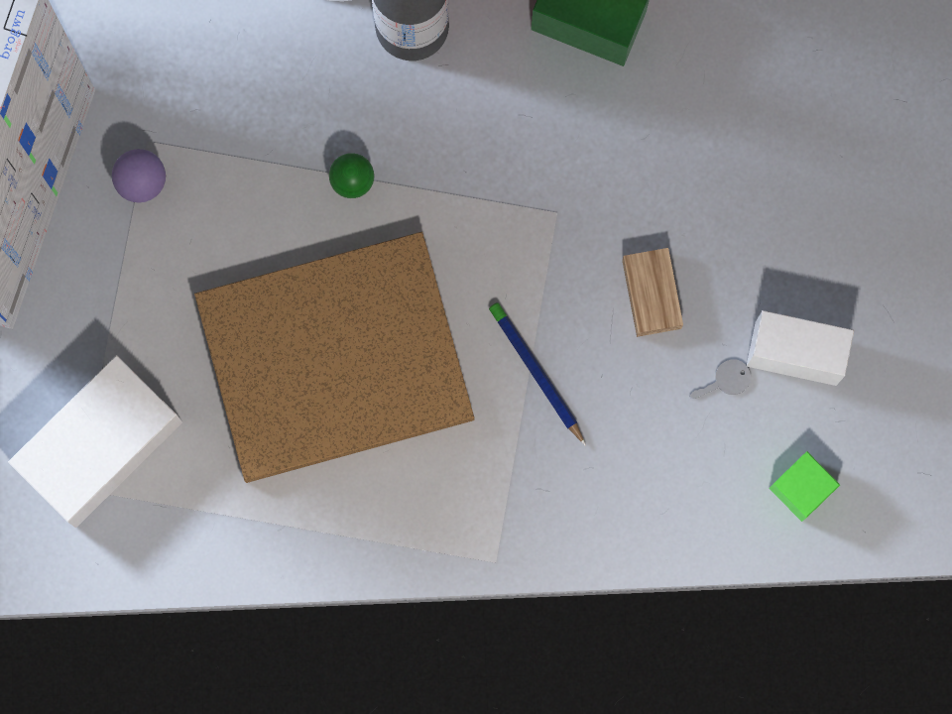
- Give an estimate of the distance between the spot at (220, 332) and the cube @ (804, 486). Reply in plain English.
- I'd say 0.47 meters.
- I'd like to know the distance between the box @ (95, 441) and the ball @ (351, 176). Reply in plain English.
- I'd say 0.29 meters.
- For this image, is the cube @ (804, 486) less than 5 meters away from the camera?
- yes
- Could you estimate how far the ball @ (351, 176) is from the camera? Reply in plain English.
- That's 2.38 meters.
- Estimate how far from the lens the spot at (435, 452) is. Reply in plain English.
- Looks like 2.38 meters.
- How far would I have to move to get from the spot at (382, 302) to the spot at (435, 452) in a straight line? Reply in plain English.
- It comes to 0.13 meters.
